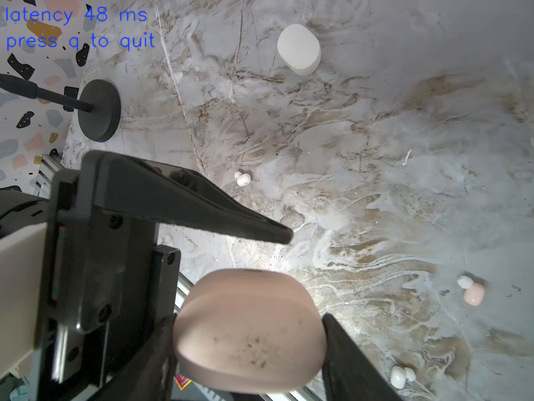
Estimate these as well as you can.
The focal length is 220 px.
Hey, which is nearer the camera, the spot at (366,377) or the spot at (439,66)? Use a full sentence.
Between the spot at (366,377) and the spot at (439,66), the one closer to the camera is the spot at (366,377).
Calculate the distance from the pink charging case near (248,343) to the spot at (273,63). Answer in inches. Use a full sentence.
A string stretched from the pink charging case near (248,343) to the spot at (273,63) would measure 12.9 inches.
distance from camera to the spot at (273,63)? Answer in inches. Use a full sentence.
The depth at the spot at (273,63) is 12.4 inches.
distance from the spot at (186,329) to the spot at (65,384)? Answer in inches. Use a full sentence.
The distance of the spot at (186,329) from the spot at (65,384) is about 3.0 inches.
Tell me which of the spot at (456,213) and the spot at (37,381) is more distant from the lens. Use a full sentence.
From the camera's viewpoint, the farther of the spot at (456,213) and the spot at (37,381) is the spot at (456,213).
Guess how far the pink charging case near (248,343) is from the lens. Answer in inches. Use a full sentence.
The distance from the camera to the pink charging case near (248,343) is 3.1 inches.
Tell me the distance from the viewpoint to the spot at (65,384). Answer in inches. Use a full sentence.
Measured from the camera, the spot at (65,384) is 3.8 inches away.
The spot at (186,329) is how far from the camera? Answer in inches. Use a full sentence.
The estimated depth of the spot at (186,329) from the camera is 3.1 inches.
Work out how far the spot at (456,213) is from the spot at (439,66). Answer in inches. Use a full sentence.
The spot at (456,213) and the spot at (439,66) are 5.9 inches apart.
